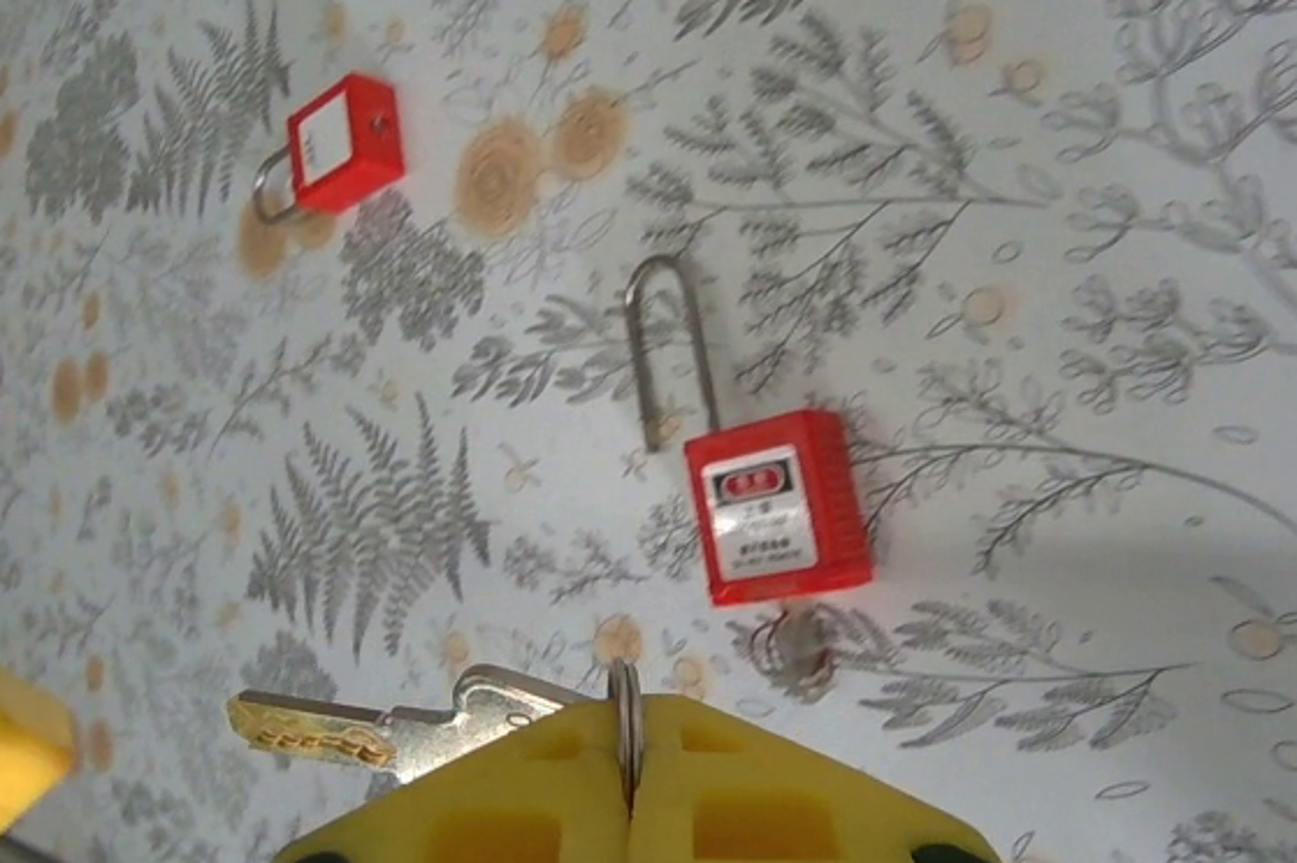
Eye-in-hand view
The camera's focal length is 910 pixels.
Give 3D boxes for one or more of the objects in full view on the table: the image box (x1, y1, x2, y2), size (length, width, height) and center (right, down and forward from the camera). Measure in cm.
1. red padlock: [624, 255, 875, 605], [9.2, 4.3, 2.1], [2.9, -0.2, 24.2] cm

